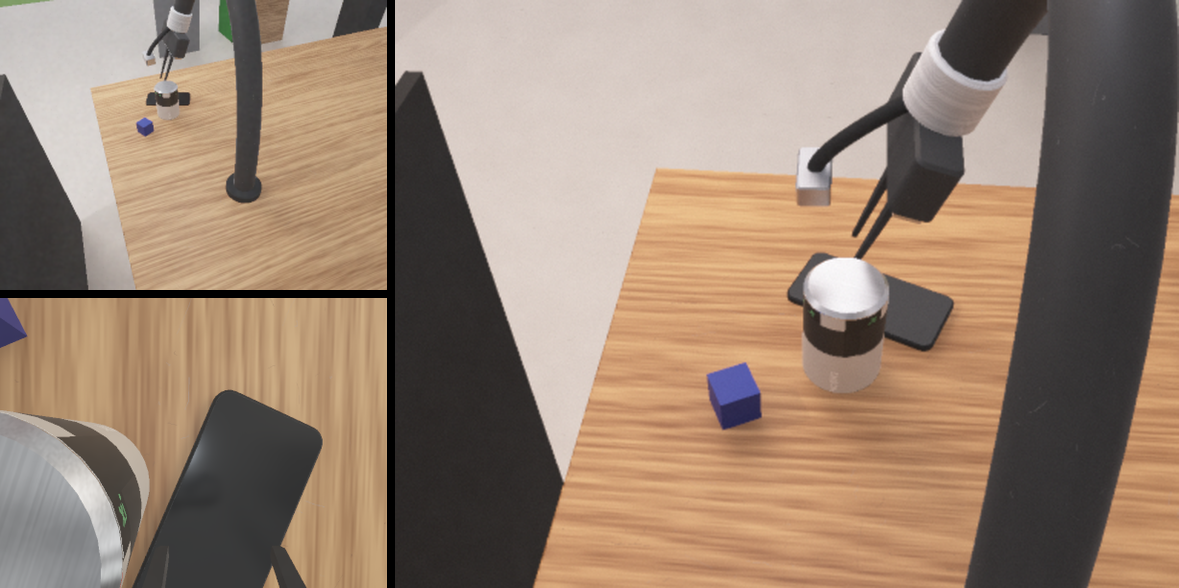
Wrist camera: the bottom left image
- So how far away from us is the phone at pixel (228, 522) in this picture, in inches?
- The distance between the lens and the phone at pixel (228, 522) is 6.7 inches.
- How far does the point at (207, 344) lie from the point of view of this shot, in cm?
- From the lens, the point at (207, 344) is about 17.4 centimeters away.
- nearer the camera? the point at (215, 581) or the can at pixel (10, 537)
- Between the point at (215, 581) and the can at pixel (10, 537), the lens is nearest to the can at pixel (10, 537).
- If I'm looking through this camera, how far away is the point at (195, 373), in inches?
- The range from the camera to the point at (195, 373) is 6.9 inches.
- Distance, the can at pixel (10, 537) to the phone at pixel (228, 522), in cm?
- The straight-line distance between the can at pixel (10, 537) and the phone at pixel (228, 522) is 12.8 centimeters.
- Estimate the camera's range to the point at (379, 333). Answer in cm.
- The point at (379, 333) appears at a camera distance of 18.5 centimeters.
